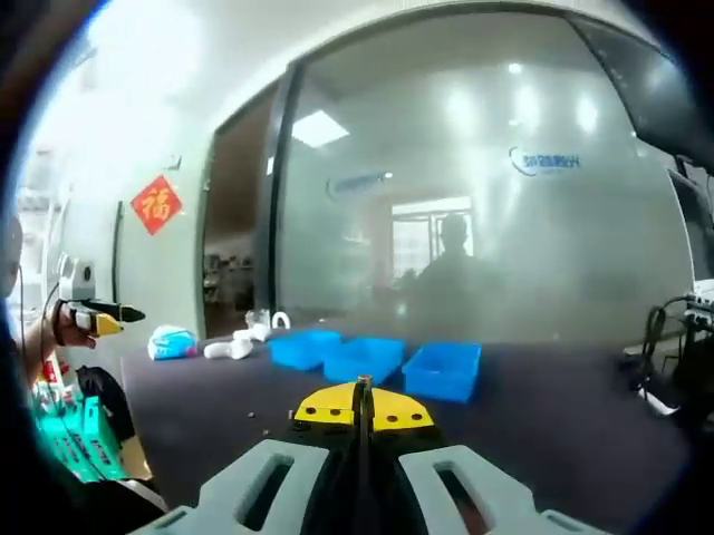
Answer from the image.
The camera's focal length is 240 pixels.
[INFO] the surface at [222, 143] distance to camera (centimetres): 139
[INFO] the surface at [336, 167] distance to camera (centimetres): 83
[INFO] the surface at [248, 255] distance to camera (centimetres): 119
